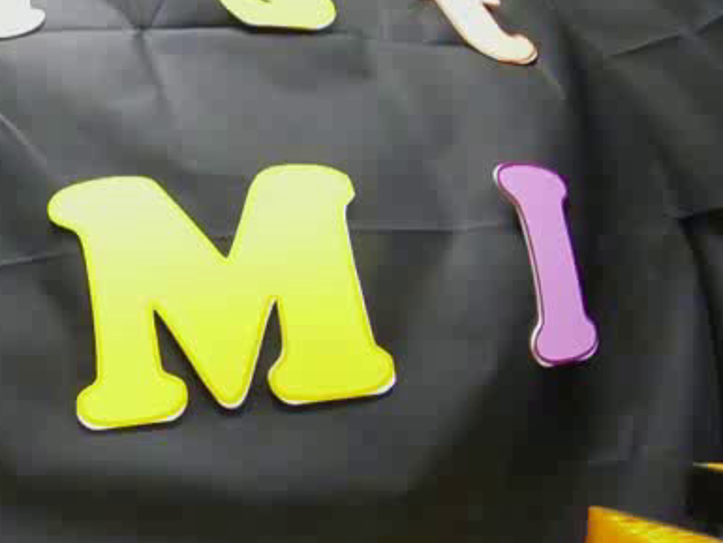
The distance between the camera and pixel (x=261, y=220) comes out to 0.738 meters.
Straight-line distance, pixel (x=491, y=297) to pixel (x=260, y=438): 0.382 meters.
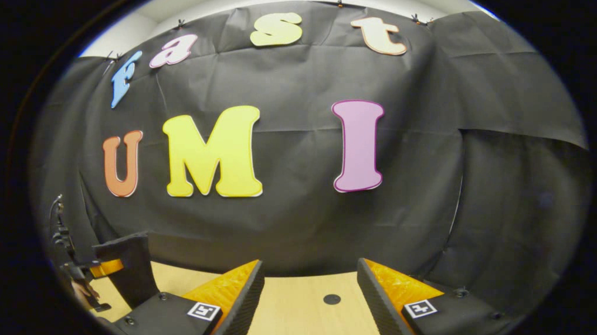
The distance between the camera and pixel (x=160, y=123) comes out to 0.723 meters.
Straight-line distance, pixel (x=170, y=140) to pixel (x=382, y=70): 1.100 meters.
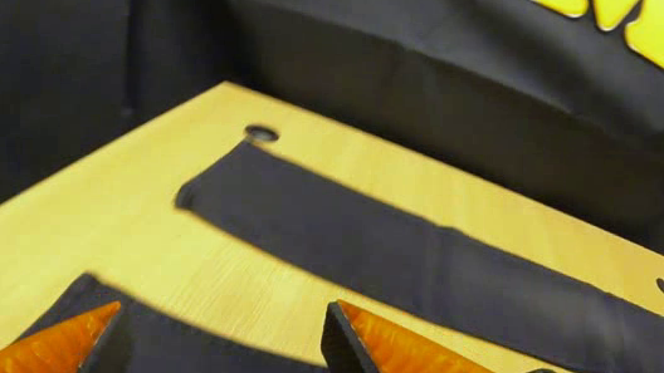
The distance between the camera and the dark jeans at (x=418, y=270) comes out to 0.392 meters.
Straight-line distance, the dark jeans at (x=418, y=270) to the wooden table at (x=40, y=245): 0.349 meters.
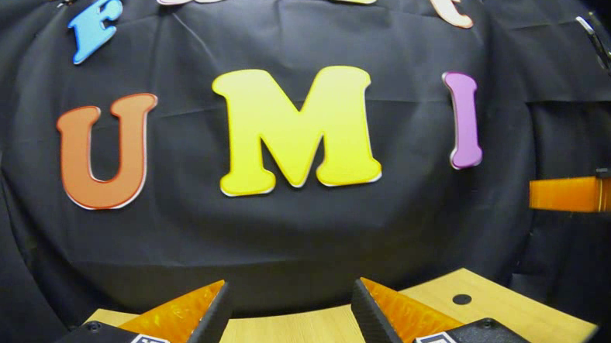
The distance between the camera and pixel (x=414, y=166) comes out to 0.513 meters.
Straight-line distance, the light wooden table at (x=282, y=335) to pixel (x=449, y=186): 0.551 meters.
